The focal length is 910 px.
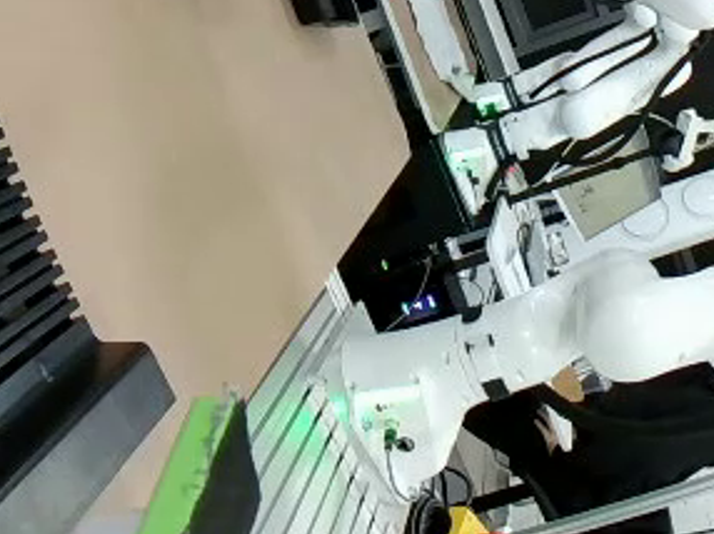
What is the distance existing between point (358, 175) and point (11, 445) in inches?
25.70

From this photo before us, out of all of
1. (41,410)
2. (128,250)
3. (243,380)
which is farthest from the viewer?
(243,380)

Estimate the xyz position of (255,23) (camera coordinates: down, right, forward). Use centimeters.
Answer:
(-20.9, -9.2, 76.8)

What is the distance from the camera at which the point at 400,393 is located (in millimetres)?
1052

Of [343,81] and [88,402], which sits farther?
[343,81]

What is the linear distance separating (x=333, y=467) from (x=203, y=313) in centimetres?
49.5

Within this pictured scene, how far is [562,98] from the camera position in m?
2.07

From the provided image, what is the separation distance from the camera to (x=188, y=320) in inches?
20.10

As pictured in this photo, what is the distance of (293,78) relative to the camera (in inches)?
32.53

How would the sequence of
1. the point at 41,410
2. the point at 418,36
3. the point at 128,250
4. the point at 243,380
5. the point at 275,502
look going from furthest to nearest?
the point at 418,36 → the point at 275,502 → the point at 243,380 → the point at 128,250 → the point at 41,410

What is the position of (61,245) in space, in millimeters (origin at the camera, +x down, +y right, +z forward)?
(-7, -141, 417)

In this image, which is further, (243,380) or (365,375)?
(365,375)

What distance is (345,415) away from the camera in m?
1.02

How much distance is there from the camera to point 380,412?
1.05m

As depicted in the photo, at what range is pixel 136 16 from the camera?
0.55 metres

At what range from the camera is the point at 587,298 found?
1.02 meters

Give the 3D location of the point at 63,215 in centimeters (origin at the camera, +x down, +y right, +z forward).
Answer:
(-2.2, -14.3, 42.5)

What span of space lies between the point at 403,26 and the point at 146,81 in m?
1.60

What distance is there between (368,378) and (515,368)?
17.3 cm

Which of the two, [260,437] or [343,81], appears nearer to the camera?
[260,437]

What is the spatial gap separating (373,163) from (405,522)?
44.5 centimetres

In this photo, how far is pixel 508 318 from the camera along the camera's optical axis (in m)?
1.05

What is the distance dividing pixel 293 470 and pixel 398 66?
1.33m
